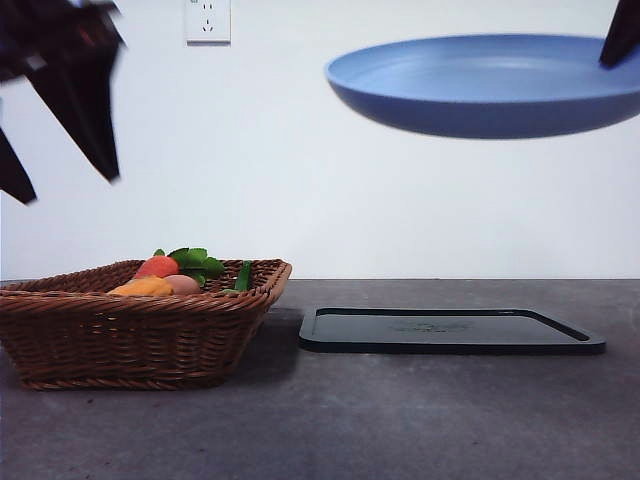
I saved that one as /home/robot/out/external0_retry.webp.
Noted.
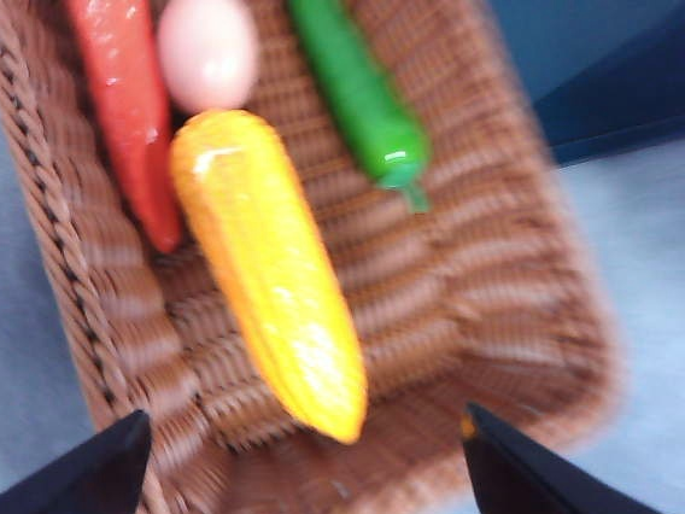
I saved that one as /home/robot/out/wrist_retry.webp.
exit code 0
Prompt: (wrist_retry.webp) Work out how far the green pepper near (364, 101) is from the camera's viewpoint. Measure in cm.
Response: 24.8 cm

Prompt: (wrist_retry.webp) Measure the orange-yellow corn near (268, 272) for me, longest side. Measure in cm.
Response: 14.0 cm

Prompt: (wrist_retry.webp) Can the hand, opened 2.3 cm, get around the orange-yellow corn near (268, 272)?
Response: No

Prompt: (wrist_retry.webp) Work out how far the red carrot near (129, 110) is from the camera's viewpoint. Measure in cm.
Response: 22.4 cm

